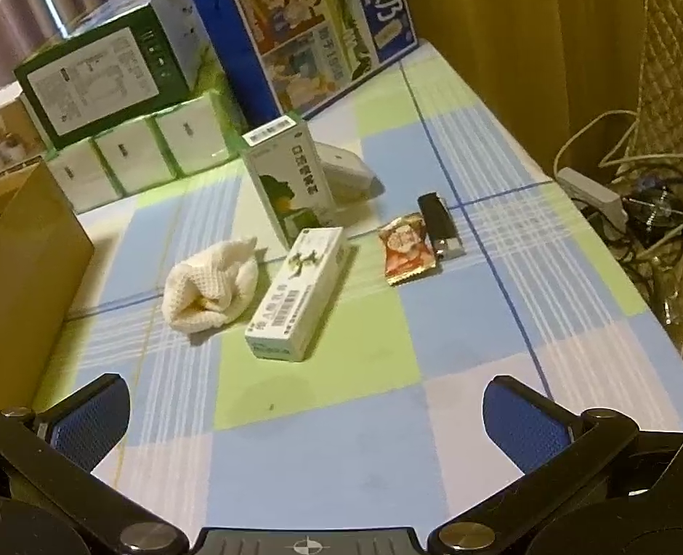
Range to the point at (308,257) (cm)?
44.6

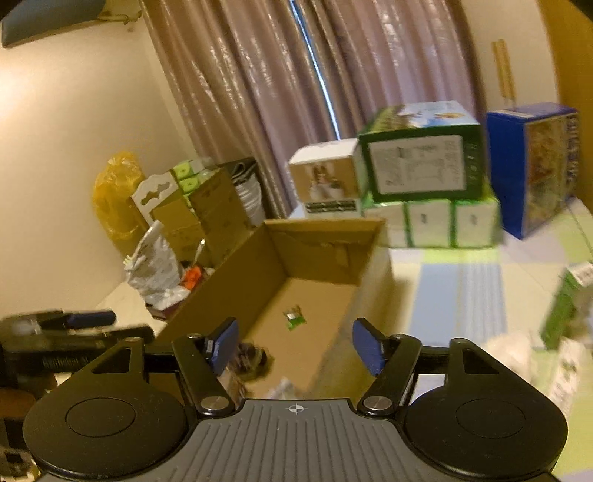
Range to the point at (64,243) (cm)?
111.9

